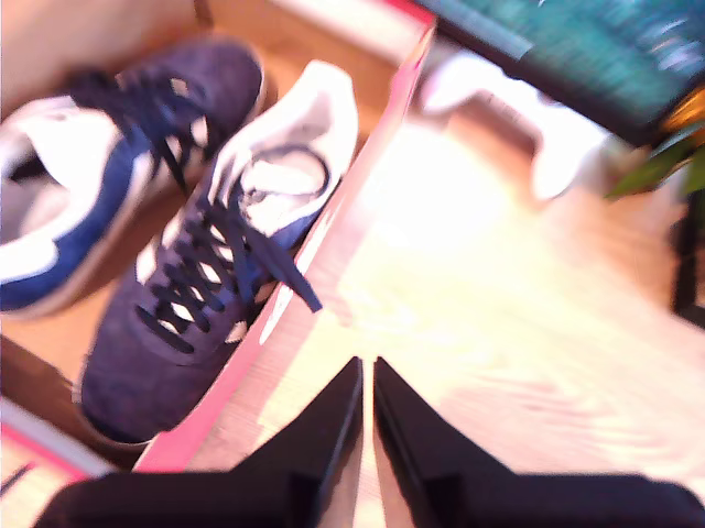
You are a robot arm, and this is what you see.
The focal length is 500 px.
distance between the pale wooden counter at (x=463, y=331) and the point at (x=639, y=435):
0.153 m.
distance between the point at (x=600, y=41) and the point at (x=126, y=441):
0.369 m.
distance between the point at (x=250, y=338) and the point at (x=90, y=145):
0.146 m.
